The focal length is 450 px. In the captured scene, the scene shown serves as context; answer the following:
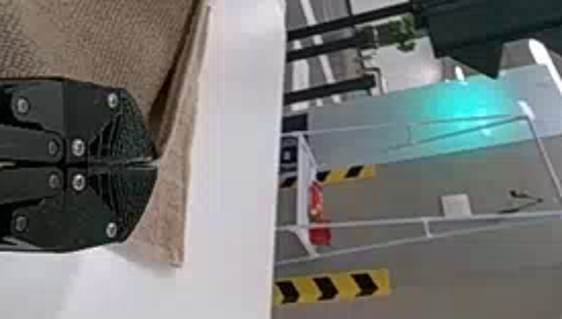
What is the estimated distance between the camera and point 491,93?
2553mm

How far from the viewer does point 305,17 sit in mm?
6002

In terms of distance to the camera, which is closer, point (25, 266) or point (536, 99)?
point (25, 266)

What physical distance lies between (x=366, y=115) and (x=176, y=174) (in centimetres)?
247.8

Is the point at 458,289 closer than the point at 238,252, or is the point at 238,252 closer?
the point at 238,252

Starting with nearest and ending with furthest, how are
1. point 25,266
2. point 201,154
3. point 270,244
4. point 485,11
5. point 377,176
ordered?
point 25,266 < point 201,154 < point 270,244 < point 485,11 < point 377,176

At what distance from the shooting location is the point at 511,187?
208.7 centimetres

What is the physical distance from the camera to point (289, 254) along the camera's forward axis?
7.336 feet

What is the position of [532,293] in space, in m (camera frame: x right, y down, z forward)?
(1.211, 0.646, 2.060)

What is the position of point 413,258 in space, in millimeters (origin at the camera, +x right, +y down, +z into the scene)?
(621, 464, 2038)

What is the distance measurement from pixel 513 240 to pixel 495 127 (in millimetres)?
696

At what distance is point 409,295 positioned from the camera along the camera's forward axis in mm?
2087

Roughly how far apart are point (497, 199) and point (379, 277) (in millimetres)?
688

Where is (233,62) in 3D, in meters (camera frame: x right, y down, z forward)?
(-0.056, -0.117, 0.538)

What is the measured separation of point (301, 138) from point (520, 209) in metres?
1.086

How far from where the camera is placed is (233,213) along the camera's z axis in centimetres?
46.2

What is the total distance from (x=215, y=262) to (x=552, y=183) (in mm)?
1886

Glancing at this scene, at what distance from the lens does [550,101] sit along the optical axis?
2410mm

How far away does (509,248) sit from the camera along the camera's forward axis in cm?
191.1

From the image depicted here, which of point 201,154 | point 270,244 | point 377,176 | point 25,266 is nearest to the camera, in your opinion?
point 25,266

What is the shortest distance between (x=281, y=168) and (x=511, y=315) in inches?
59.82

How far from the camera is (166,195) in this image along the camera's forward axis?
1.123 ft

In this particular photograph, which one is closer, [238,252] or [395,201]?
[238,252]
